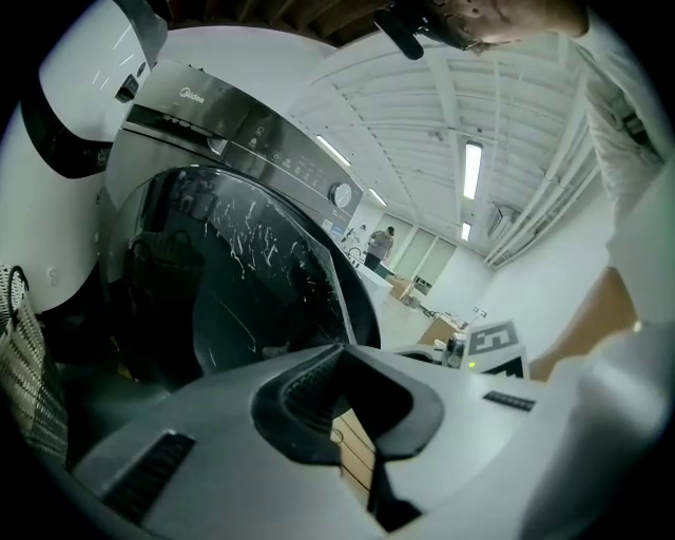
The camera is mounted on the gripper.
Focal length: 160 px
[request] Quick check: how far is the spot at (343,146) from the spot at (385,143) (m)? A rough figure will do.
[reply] About 1.3 meters apart.
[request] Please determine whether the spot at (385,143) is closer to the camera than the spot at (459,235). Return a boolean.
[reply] true
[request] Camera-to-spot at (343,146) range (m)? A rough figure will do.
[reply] 3.4 meters, roughly.
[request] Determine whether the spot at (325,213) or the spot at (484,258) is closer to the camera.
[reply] Going with the spot at (325,213).
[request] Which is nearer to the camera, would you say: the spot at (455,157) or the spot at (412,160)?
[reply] It looks like the spot at (455,157) is nearer.
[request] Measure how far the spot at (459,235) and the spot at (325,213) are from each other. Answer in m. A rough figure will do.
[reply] Estimated: 5.2 meters.
